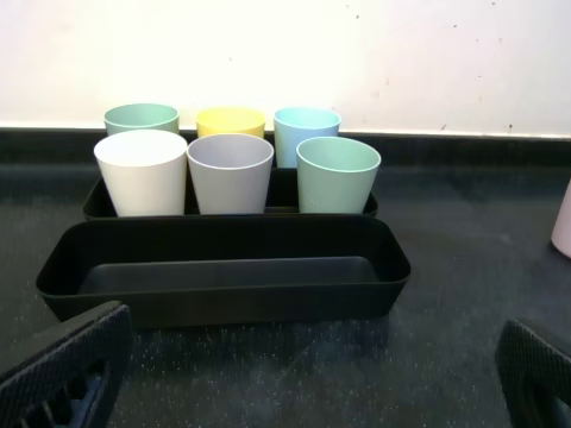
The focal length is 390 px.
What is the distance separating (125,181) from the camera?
1.048 feet

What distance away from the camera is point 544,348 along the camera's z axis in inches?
3.01

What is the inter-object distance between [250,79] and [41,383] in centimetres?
41.6

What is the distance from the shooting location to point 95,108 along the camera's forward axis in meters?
0.464

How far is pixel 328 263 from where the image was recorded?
34.1 cm

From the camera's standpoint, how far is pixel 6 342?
0.856 ft

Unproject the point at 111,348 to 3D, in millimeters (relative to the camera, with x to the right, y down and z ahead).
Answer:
(-41, 32, 91)

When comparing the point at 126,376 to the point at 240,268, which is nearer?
the point at 126,376

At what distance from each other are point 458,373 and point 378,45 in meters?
0.352

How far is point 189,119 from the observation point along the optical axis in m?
0.471

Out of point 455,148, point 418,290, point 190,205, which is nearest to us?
point 418,290

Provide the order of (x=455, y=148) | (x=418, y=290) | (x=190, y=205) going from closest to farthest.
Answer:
(x=418, y=290) < (x=190, y=205) < (x=455, y=148)

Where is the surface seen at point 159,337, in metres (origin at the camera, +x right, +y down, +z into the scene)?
(-0.087, 0.086, 0.270)

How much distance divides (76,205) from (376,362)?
340 millimetres

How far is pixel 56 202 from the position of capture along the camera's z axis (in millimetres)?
413

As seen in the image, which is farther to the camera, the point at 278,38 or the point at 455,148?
the point at 455,148

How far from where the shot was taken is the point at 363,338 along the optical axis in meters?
0.277

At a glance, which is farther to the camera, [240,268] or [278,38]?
[278,38]

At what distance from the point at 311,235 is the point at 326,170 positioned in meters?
0.059

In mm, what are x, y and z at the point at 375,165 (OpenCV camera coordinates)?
(79, -42, 338)

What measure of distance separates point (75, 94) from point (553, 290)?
539 mm

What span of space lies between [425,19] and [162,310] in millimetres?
409

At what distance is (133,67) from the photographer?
0.437m
